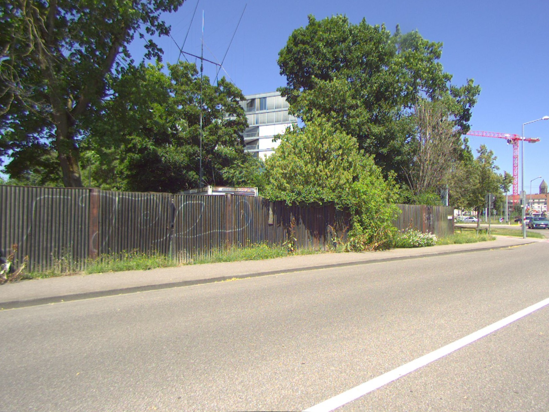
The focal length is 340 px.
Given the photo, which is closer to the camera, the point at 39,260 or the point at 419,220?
the point at 39,260

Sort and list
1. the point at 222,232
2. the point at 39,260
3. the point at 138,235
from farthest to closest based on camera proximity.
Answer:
the point at 222,232, the point at 138,235, the point at 39,260

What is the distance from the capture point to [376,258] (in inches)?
461

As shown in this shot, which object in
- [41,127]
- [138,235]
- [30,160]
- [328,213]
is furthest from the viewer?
[30,160]

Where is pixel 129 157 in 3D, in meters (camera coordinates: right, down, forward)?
(-11.69, -3.76, 27.06)

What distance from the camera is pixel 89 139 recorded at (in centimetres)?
1402

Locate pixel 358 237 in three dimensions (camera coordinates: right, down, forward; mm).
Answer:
(3307, 1176, 13310)

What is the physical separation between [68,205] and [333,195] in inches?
371

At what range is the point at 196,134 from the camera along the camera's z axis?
28675 mm

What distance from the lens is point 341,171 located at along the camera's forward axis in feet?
54.5

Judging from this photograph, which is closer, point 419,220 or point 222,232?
point 222,232

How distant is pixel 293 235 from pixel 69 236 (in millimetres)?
7354

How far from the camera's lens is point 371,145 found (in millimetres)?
20780

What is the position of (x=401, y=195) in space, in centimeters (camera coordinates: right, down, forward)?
(813, -63, 2172)

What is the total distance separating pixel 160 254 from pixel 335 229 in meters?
7.43

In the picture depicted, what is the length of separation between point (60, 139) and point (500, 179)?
37657 mm

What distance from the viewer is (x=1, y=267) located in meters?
7.05

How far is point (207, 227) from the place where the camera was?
34.8 ft

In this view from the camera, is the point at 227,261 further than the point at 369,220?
No

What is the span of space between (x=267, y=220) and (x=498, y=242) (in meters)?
13.5

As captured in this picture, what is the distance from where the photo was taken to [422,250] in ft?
44.6

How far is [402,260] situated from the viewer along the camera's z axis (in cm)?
1153

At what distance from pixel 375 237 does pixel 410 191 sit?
10.9 meters
